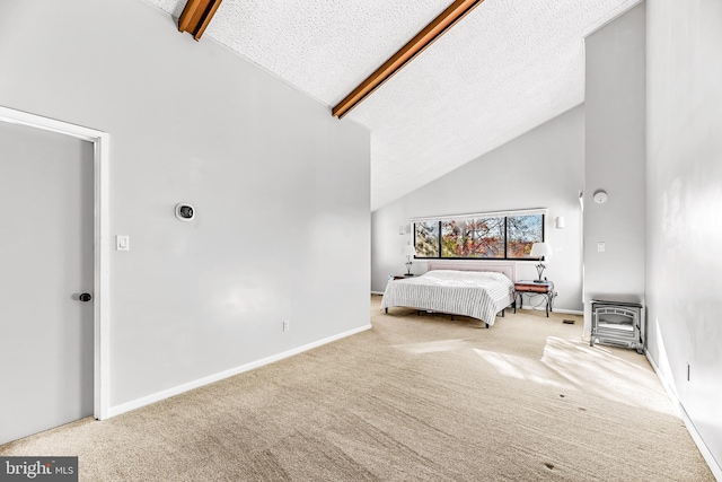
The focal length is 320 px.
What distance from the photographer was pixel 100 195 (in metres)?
2.29

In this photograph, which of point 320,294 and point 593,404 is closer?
point 593,404

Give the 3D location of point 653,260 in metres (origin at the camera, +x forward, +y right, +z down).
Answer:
(3.38, 3.07, 0.20)

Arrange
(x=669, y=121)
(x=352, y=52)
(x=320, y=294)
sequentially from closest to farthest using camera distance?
1. (x=669, y=121)
2. (x=352, y=52)
3. (x=320, y=294)

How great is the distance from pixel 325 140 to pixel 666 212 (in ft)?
11.6

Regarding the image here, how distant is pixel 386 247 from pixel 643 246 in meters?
5.41

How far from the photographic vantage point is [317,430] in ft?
6.98

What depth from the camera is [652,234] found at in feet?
11.3

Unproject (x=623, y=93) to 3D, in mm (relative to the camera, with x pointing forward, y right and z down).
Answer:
(4070, 3307, -1863)

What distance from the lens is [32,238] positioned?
210 cm

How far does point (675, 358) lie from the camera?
251 centimetres

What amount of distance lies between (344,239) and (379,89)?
2.01 meters

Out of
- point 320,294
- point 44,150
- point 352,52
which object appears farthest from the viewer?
point 320,294

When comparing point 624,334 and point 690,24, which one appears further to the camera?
point 624,334

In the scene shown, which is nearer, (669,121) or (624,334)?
(669,121)

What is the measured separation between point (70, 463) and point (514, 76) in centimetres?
589

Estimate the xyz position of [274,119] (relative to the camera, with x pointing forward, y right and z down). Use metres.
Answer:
(3.52, -0.94, -1.33)

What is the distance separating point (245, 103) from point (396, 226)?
5646 millimetres

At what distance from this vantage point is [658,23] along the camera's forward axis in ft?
10.6

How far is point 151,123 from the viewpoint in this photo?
8.40ft

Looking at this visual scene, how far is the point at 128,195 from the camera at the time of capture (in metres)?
2.42

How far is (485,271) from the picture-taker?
6.85 meters

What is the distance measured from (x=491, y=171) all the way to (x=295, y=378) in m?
5.88
